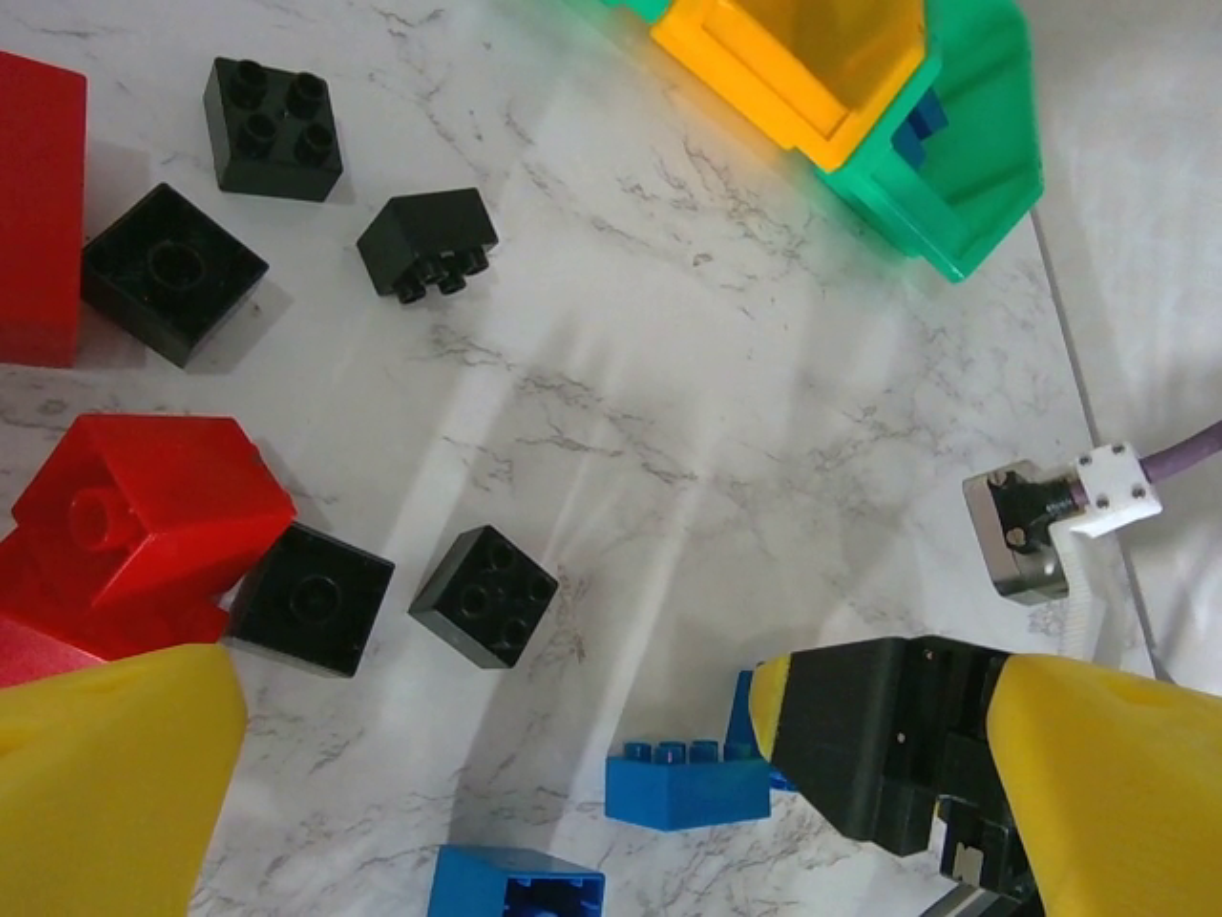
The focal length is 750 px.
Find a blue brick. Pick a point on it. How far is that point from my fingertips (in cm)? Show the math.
Where the fingertips would meet: at (616, 688), depth ≈ 9.5 cm
Blue brick: at (478, 879), depth ≈ 19.1 cm
Forward = object depth - fingertip depth = 19.1 - 9.5 = 9.6 cm
Right of the fingertips ≈ -3.5 cm
Down from the fingertips ≈ 8.0 cm
Straight-line distance = √(forward² + right² + down²) = √(9.6² + (-3.5)² + 8.0²) = 13.0 cm
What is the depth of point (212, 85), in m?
0.212
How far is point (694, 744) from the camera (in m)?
0.258
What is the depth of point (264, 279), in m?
0.222
